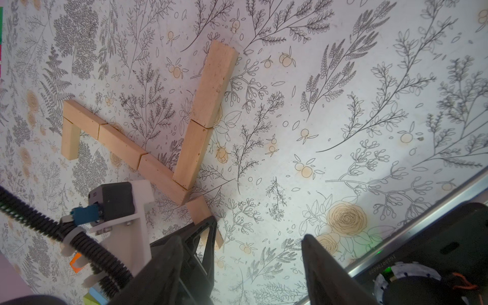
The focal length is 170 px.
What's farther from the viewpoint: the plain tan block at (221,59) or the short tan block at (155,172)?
the short tan block
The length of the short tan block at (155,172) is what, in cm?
approx. 9.3 centimeters
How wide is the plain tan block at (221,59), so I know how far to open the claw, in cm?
approx. 3.2 centimeters
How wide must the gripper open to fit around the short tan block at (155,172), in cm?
approx. 3.1 centimeters
